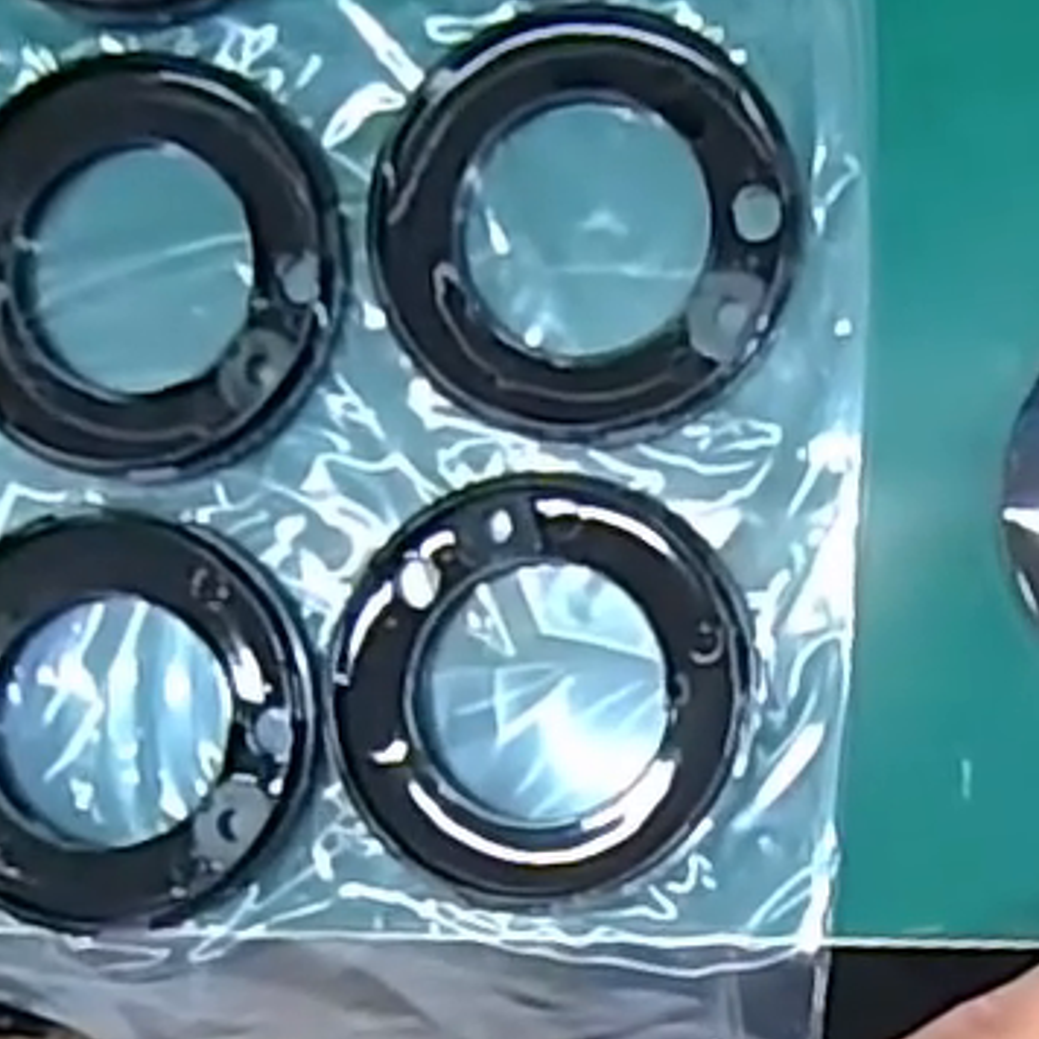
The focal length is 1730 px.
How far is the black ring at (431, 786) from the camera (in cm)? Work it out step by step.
Edges: (542, 473), (542, 904)
Actual size ≈ 7.8 cm
Apparent size = 904 − 473 = 431 px
Distance = focal length × actual size / apparent size = 1730 × 7.8 / 431 = 31.3 cm
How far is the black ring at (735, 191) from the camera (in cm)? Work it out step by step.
Edges: (591, 4), (591, 441)
Actual size ≈ 7.9 cm
Apparent size = 441 − 4 = 437 px
Distance = focal length × actual size / apparent size = 1730 × 7.9 / 437 = 31.3 cm
